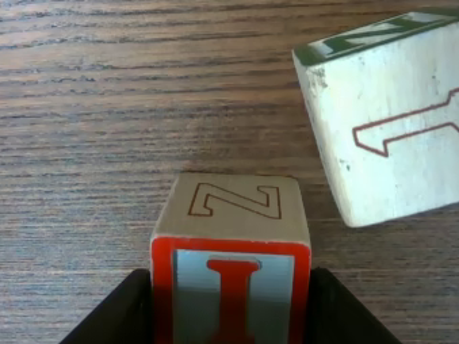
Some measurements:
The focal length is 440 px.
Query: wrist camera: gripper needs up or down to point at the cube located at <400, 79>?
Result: Up.
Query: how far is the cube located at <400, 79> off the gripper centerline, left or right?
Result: 27 mm to the right.
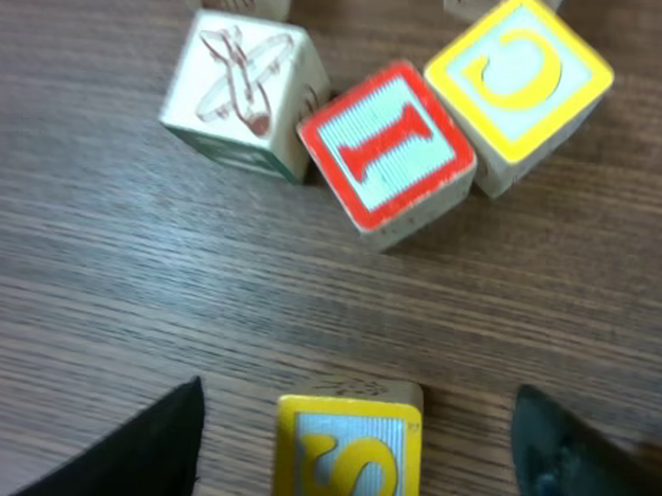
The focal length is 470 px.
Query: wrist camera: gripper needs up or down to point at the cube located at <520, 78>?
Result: Up.
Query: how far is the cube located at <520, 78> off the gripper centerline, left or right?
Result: 36 mm to the right.
